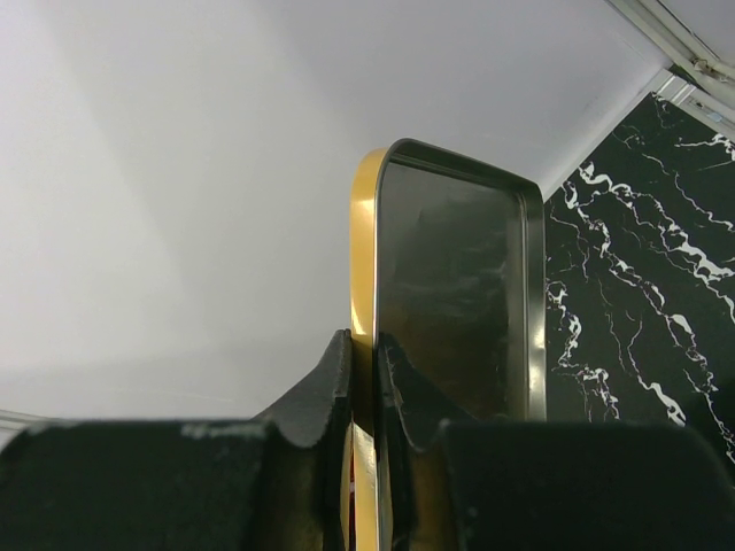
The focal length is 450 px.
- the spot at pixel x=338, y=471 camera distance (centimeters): 9
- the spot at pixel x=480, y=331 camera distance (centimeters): 18
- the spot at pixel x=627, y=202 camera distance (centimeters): 55
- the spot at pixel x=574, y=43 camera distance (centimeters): 56
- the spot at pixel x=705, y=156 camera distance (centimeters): 48
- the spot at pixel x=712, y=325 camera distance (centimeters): 42
